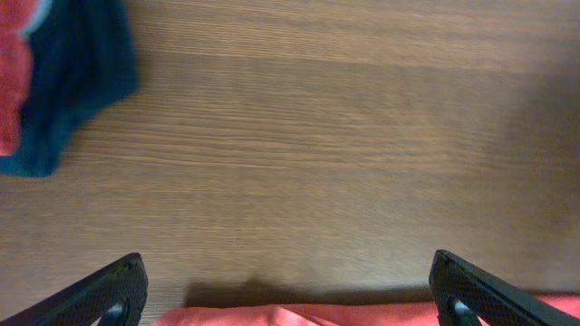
What's the left-right separation from the fingertips to the navy garment at x=82, y=44, in cm? No need to be exact.

18 centimetres left

fingertips to the navy garment at x=82, y=44, forward component along the gripper's pointing direction only, in cm? No need to be exact.

around 20 centimetres

Quick sanity check: is the red garment at x=400, y=313 closer than 10 centimetres to the end effector tips?

nope

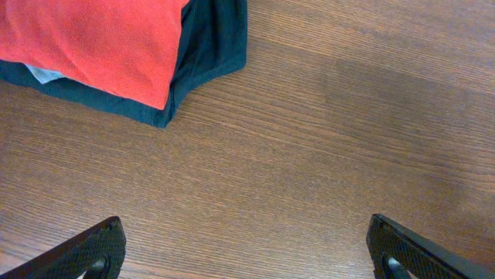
What's the left-right separation from the fingertips to the red garment at x=105, y=41, in cm? No need to be exact.

9 centimetres left

fingertips to the red garment at x=105, y=41, forward component along the gripper's pointing direction only, in cm? No need to be exact.

around 10 centimetres

Quick sanity check: is the dark garment at x=213, y=36 closer than 30 centimetres to the end effector tips?

yep

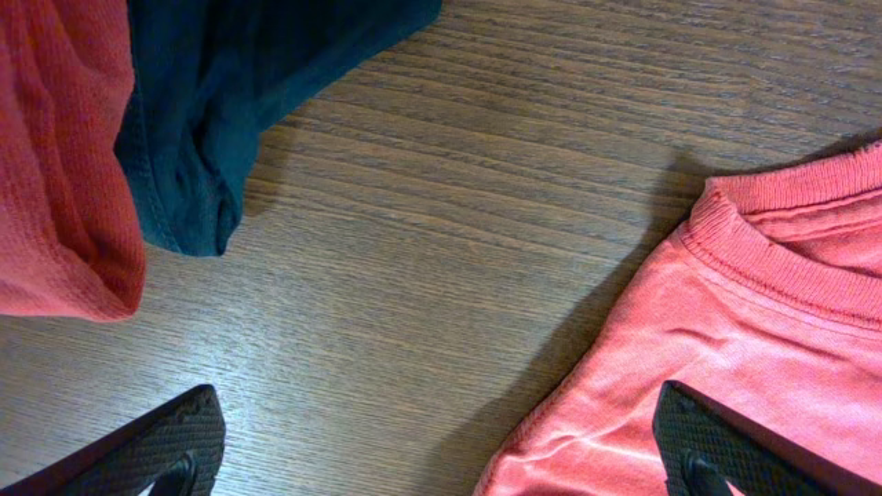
What's the left-right separation from the fingertips to the T-shirt at x=746, y=317, in cm? No need to be exact.

10 centimetres right

fingertips to the T-shirt at x=746, y=317, forward component along the gripper's pointing direction only, in cm? No need to be exact.

around 5 centimetres

Quick sanity check: is the navy garment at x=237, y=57 closer than 7 centimetres to the end effector tips?

nope

